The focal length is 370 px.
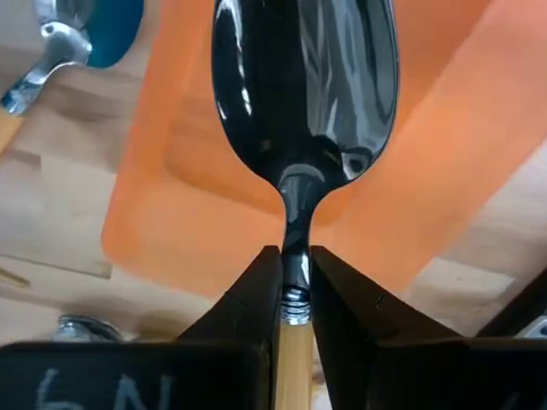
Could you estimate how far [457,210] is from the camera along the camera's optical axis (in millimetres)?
224

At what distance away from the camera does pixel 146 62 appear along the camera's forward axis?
0.170 metres

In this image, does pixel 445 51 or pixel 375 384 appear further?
pixel 445 51

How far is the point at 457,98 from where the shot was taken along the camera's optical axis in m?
0.184

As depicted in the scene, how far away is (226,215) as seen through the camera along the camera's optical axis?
0.223 metres

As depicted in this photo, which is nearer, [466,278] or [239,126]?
[239,126]

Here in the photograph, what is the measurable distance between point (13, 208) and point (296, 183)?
203mm

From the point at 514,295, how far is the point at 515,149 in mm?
124

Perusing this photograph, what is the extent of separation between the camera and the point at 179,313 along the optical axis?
27.6 centimetres

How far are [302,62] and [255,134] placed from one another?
0.81 inches

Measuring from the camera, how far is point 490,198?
0.720 feet

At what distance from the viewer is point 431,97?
18.4 centimetres

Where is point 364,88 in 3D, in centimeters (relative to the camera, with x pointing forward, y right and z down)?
(9.0, 2.2, -2.8)

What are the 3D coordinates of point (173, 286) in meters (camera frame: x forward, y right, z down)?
(0.259, -0.070, 0.057)

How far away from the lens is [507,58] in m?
0.174

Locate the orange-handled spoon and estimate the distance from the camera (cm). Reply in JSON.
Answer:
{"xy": [302, 103], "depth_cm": 9.0}

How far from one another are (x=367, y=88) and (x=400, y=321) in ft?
0.180

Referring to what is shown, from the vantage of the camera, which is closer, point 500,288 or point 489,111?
point 489,111
